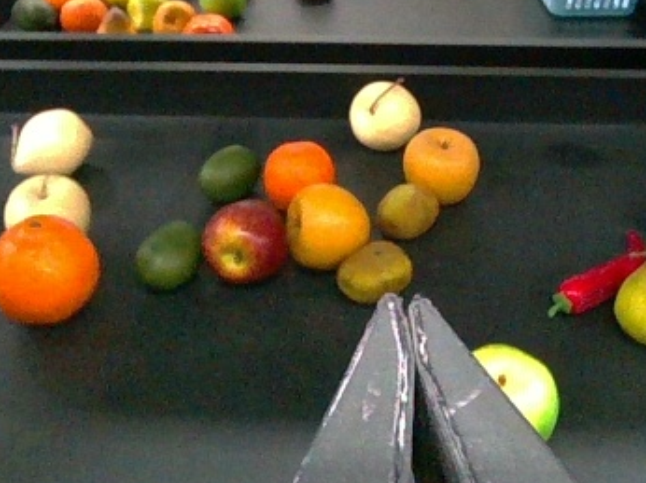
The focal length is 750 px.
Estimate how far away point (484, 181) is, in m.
0.88
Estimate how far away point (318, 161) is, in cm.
80.9
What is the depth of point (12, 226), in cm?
67.0
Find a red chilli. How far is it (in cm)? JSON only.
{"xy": [598, 282], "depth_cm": 68.9}
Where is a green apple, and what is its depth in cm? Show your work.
Pixel: (519, 381)
Edges: (495, 344), (558, 418)
Size in the image = √((558 - 495)² + (418 - 344)²) = 97 px
Real size ≈ 6.8 cm
Distance from the camera = focal length × real size / size in the image = 750 × 6.8 / 97 = 52.6 cm
